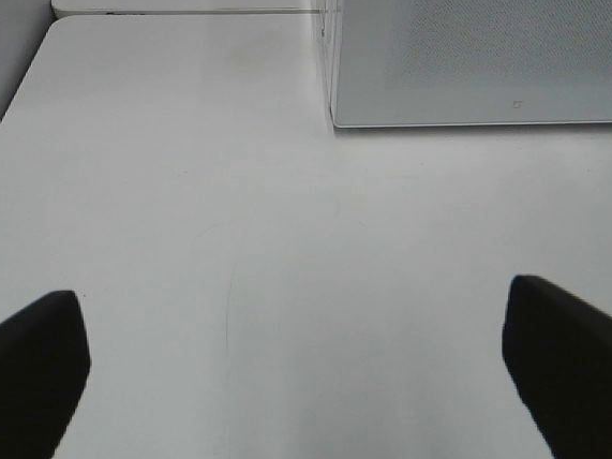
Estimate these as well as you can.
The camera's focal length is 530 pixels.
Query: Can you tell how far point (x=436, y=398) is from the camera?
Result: About 366 mm.
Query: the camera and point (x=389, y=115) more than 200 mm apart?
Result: Yes.
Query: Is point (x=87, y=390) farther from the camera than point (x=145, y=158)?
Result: No.
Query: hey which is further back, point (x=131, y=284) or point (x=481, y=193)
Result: Point (x=481, y=193).
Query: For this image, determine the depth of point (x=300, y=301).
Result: About 413 mm.
